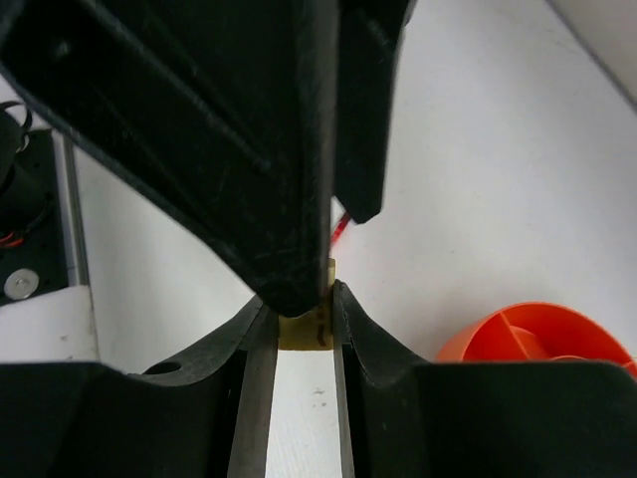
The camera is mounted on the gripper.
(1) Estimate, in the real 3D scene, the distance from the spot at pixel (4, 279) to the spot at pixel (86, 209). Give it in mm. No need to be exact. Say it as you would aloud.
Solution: Ninety-eight millimetres
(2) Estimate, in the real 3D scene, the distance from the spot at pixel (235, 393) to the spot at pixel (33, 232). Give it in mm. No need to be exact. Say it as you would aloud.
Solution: Four hundred twenty-two millimetres
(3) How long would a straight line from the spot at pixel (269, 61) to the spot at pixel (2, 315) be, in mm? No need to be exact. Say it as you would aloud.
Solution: Four hundred twenty-four millimetres
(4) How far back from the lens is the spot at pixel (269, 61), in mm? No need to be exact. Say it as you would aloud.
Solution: Sixty-seven millimetres
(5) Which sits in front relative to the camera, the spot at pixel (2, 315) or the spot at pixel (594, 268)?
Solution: The spot at pixel (2, 315)
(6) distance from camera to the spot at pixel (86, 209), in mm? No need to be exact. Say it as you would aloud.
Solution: Four hundred fourteen millimetres
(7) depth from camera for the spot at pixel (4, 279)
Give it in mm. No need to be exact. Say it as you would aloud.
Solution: Three hundred seventy-two millimetres
